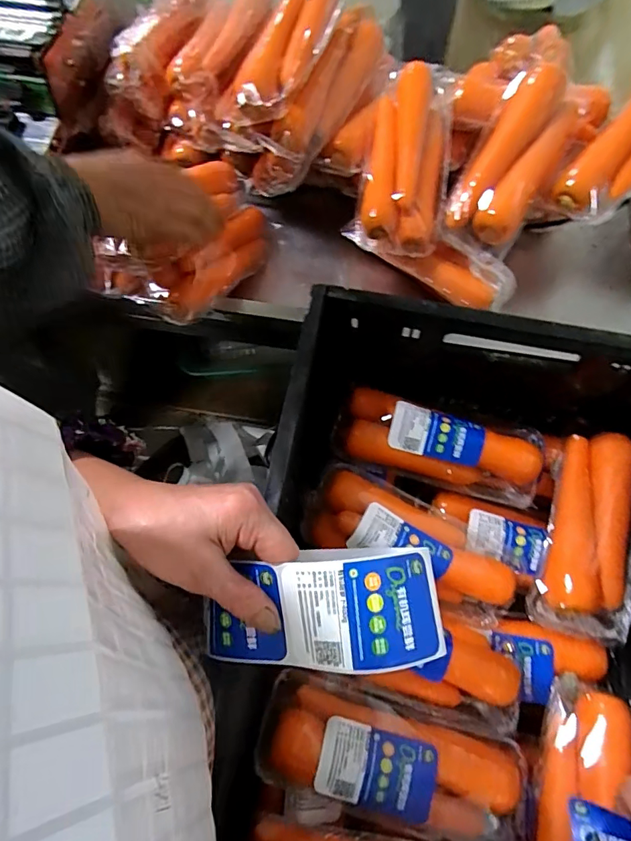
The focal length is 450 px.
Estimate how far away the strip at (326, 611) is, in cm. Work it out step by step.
Edges: (205, 616), (440, 610)
Actual span ≈ 14.6 cm
Span in the image = √((440 − 205)² + (616 − 610)²) = 235 px
Depth = focal length × actual span ÷ span in the image = 450 × 14.6 ÷ 235 = 28.0 cm
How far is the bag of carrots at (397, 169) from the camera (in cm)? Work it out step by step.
Edges: (424, 62), (394, 253)
Actual span ≈ 24.1 cm
Span in the image = √((424 − 394)² + (253 − 62)²) = 193 px
Depth = focal length × actual span ÷ span in the image = 450 × 24.1 ÷ 193 = 56.2 cm
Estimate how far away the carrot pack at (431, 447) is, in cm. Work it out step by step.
Edges: (349, 414), (542, 472)
Actual span ≈ 23.0 cm
Span in the image = √((542 − 349)² + (472 − 414)²) = 202 px
Depth = focal length × actual span ÷ span in the image = 450 × 23.0 ÷ 202 = 51.2 cm
